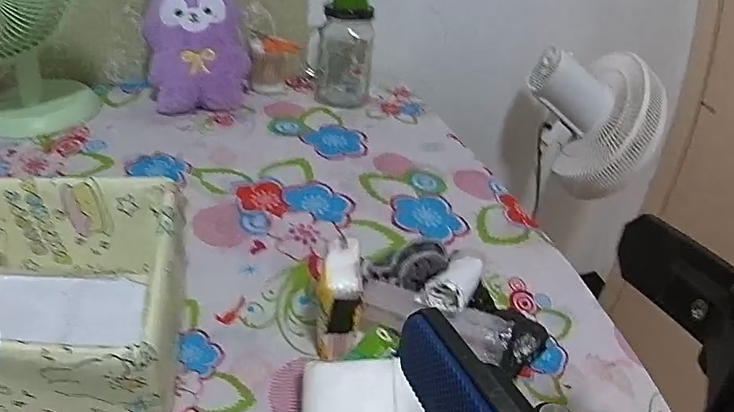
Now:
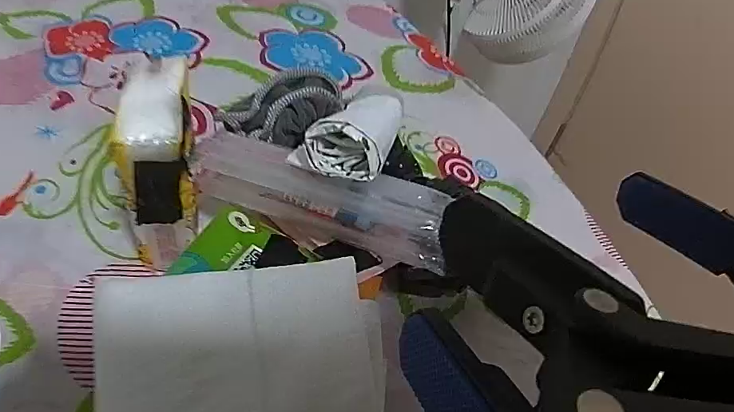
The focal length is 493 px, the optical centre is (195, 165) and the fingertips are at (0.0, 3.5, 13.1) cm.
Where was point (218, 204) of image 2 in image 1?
[370, 323]
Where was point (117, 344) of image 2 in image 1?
[319, 396]
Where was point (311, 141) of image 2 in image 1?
[428, 289]
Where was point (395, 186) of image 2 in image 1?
[474, 314]
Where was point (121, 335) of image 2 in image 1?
[322, 391]
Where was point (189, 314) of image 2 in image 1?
[361, 380]
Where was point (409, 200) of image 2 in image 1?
[481, 322]
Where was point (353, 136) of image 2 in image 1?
[451, 288]
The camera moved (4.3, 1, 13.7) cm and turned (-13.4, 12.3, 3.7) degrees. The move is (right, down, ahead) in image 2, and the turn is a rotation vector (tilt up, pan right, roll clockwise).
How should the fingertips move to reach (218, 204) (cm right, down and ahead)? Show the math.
Match in image 1: (370, 323)
Lens distortion: too large to triangulate
Estimated depth ≈ 20.4 cm
Right of the camera = (x − centre x) × depth ÷ focal length = (218 − 195) × 20.4 ÷ 493 = 1.0 cm
Down from the camera = (y − centre y) × depth ÷ focal length = (204 − 165) × 20.4 ÷ 493 = 1.6 cm
From the fingertips = (right, down, depth) − fingertips = (1.0, 1.6, 20.4) − (0.0, 3.5, 13.1) = (1.0, -1.9, 7.3) cm
Between the fingers? no
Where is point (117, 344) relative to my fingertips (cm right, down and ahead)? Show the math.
Match in image 1: (319, 396)
Lens distortion: too large to triangulate
Estimated depth ≈ 14.2 cm
Right of the camera ≈ -2.4 cm
Down from the camera ≈ 5.5 cm
From the fingertips = (right, down, depth) − fingertips = (-2.4, 5.5, 14.2) − (0.0, 3.5, 13.1) = (-2.4, 2.0, 1.1) cm
Between the fingers? no
